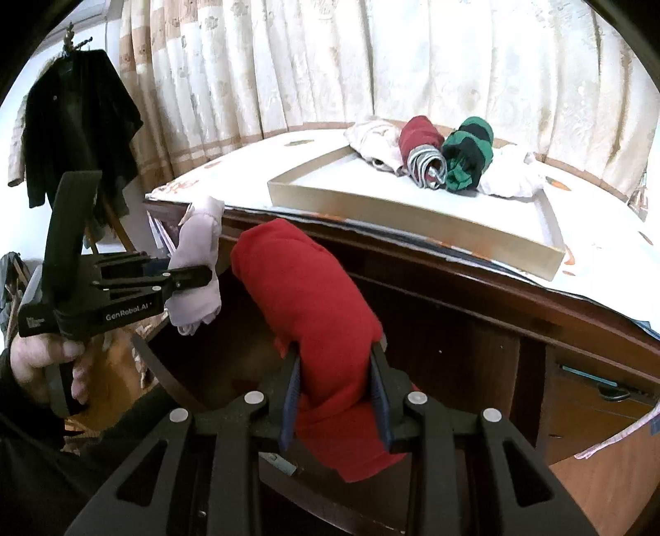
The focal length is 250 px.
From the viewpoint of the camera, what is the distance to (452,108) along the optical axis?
50.0cm

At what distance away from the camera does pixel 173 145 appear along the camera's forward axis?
42.47 inches

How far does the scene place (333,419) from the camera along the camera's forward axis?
0.10 metres

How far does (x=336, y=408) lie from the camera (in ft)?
0.32

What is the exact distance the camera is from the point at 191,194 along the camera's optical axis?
0.38 m

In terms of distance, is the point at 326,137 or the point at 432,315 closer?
the point at 432,315

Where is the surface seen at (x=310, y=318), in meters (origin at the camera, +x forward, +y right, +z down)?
(0.109, -0.010, 0.015)

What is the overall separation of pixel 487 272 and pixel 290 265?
0.490 ft

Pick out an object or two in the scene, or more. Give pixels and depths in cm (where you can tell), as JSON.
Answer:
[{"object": "dark jacket", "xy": [78, 124]}, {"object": "rolled red underwear", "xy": [305, 289], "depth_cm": 11.6}]

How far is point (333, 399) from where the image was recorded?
0.10 meters

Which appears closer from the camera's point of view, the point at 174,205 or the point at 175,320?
the point at 175,320

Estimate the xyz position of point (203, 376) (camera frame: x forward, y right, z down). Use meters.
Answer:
(0.284, -0.169, 0.121)

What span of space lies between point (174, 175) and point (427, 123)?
4.965 ft

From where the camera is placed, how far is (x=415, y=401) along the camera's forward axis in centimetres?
7.3

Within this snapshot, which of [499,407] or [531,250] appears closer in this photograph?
[531,250]

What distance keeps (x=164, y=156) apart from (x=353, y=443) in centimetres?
168.5

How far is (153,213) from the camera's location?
1.565 feet

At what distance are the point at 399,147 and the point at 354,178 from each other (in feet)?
0.26
